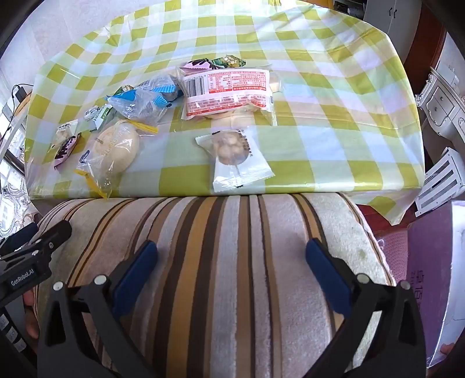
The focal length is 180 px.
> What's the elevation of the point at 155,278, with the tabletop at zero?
58 mm
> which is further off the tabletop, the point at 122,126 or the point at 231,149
the point at 122,126
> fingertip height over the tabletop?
30 mm
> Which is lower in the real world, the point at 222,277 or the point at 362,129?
the point at 362,129
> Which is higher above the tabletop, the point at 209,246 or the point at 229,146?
the point at 209,246
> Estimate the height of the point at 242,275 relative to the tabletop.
58 mm
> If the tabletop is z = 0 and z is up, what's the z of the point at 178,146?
0 mm
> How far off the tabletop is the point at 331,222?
36 mm
